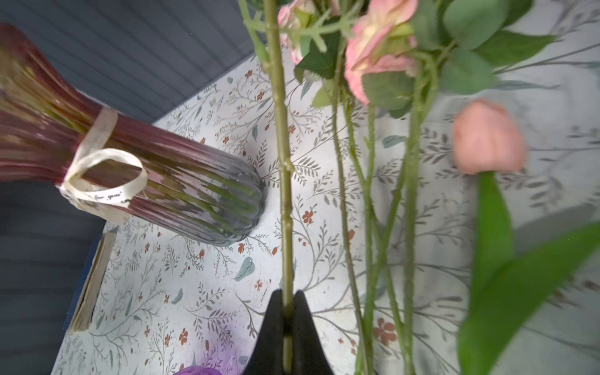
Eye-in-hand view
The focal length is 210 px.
Q: Which of these is closer to the viewer: the spot at pixel (117,328) or the spot at pixel (203,288)?
A: spot at pixel (203,288)
Q: Which of these is closer to the viewer: the spot at pixel (484,38) or the spot at pixel (200,31)?
A: spot at pixel (484,38)
Q: Which of these is closer to the viewer: the spot at pixel (297,206) or the spot at pixel (162,306)?
A: spot at pixel (297,206)
Q: Determine whether the spot at pixel (272,200) is located at a distance greater than 0.4m from the camera.
A: No
Q: How far is the spot at pixel (484,38) to the spot at pixel (203,288) in metres?
A: 0.361
